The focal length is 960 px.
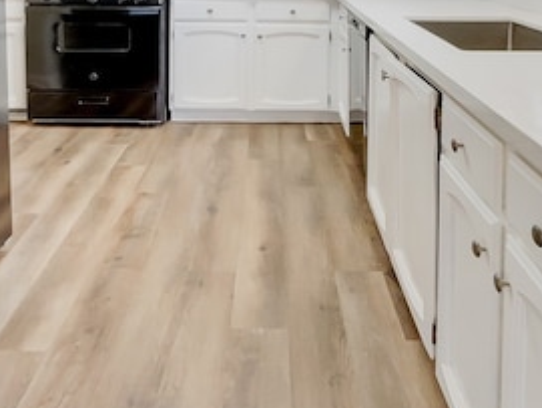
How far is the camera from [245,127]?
5.86 metres

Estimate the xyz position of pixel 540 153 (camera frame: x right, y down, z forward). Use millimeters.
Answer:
(348, -65, 1230)

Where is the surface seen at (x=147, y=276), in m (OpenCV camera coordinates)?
(-0.41, 0.24, 3.19)

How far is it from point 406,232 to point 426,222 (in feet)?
1.26

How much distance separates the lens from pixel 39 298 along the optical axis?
2986mm

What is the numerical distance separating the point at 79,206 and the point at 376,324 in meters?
1.70

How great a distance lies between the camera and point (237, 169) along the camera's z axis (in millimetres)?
4711

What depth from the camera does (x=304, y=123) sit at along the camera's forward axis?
5994 mm

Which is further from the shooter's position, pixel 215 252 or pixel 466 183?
pixel 215 252

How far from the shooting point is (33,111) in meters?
5.80

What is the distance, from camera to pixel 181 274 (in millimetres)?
3208

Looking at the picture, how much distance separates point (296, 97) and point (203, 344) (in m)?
3.41

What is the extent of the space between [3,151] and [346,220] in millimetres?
1368

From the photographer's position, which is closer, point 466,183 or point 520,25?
point 466,183

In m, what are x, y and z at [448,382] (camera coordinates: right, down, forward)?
(0.39, 0.39, 2.13)

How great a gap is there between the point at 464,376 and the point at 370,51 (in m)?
1.84

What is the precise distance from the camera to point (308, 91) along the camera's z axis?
19.2 feet

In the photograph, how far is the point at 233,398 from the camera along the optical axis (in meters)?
2.34

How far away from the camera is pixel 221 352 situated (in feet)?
8.54

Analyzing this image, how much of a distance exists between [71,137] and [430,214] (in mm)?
3547
